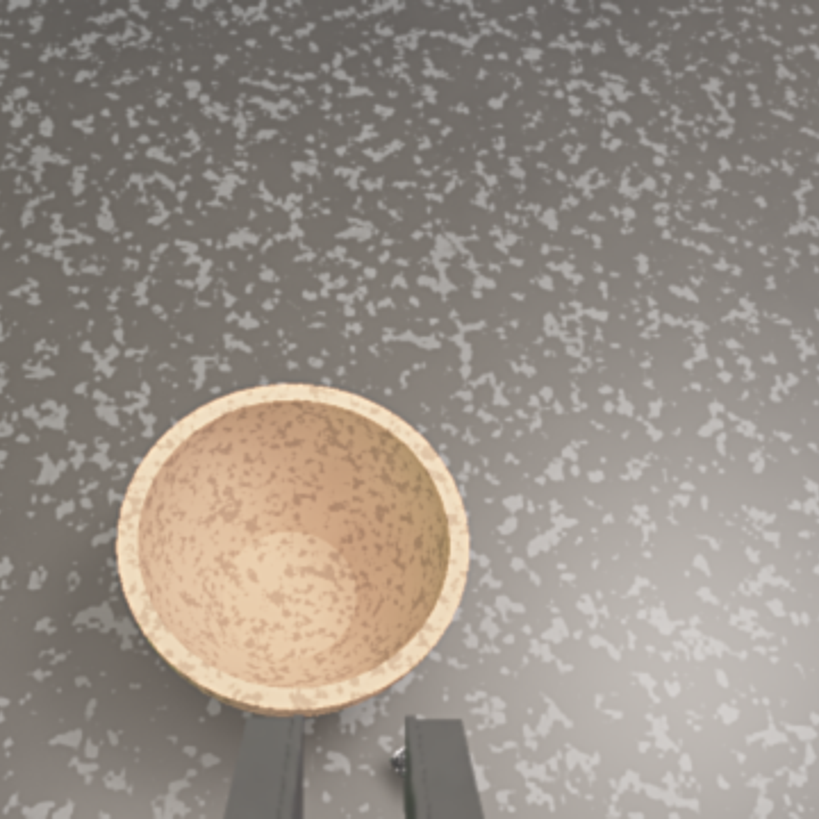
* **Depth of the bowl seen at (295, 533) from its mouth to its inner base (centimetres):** 4
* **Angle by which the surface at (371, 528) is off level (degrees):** 53
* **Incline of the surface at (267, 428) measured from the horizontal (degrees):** 77
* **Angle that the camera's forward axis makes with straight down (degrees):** 32
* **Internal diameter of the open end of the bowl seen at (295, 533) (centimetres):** 8
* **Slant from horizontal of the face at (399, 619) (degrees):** 60
